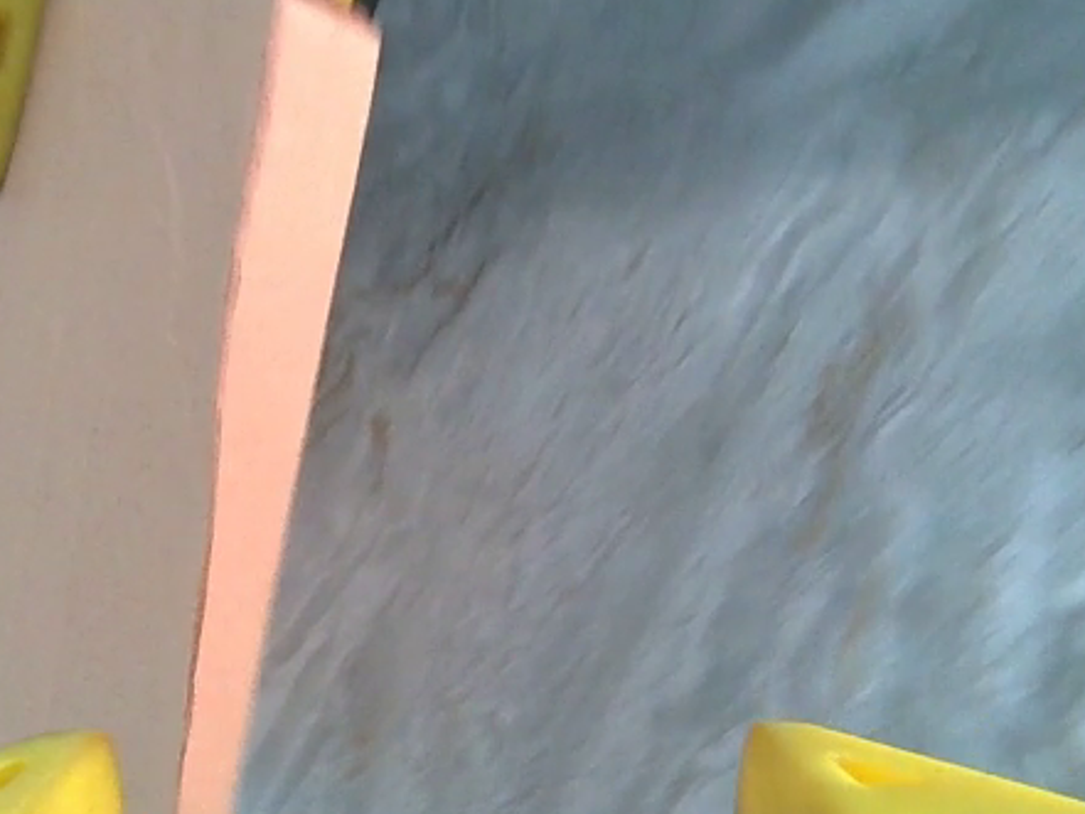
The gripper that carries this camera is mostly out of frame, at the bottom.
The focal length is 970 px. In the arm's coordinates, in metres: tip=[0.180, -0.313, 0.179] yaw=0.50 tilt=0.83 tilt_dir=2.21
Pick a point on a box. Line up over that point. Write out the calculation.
Box: at (79, 394)
Spot straight below the gripper: (521, 791)
Gap right in the picture: about -0.059 m
Gap up in the picture: about 0.059 m
Picture right, in the arm's axes = (cos(yaw), sin(yaw)) = (cos(0.50), sin(0.50)) = (0.878, 0.479)
Picture up, in the arm's axes = (-sin(yaw), cos(yaw)) = (-0.479, 0.878)
Move = gap right * picture right + gap up * picture up = -0.059 * (0.878, 0.479) + 0.059 * (-0.479, 0.878) = (-0.080, 0.024) m
New position = tip + move = (0.180, -0.313) + (-0.080, 0.024) = (0.100, -0.289) m
Distance to move = sqrt((-0.080)^2 + 0.024^2) = 0.084 m
Lined up to begin with (within 0.02 m)? 0.084 >= 0.02, so no
